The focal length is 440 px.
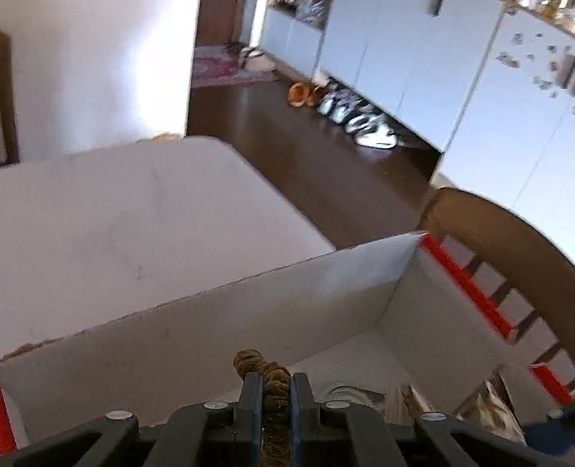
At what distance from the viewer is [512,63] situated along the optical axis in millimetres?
1527

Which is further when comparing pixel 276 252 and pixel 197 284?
pixel 276 252

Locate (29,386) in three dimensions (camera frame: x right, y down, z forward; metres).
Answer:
(-0.120, 0.069, 0.171)

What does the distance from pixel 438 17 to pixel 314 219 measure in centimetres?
108.9

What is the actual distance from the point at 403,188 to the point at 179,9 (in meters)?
1.292

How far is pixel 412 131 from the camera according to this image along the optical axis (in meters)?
2.127

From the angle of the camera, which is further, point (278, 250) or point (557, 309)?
point (557, 309)

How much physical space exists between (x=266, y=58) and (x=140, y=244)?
2599mm

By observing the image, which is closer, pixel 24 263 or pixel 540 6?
pixel 24 263

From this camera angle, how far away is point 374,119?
87.29 inches

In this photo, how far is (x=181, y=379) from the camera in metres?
0.241

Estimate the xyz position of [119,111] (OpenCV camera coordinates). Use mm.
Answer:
(-468, -353, 1152)

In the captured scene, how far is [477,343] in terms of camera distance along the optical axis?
262 millimetres

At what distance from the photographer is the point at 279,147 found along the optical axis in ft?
6.727

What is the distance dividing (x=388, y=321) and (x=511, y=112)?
1622mm

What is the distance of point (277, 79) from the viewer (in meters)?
2.682

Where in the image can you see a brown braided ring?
[273, 433]

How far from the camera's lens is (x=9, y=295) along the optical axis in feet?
0.989
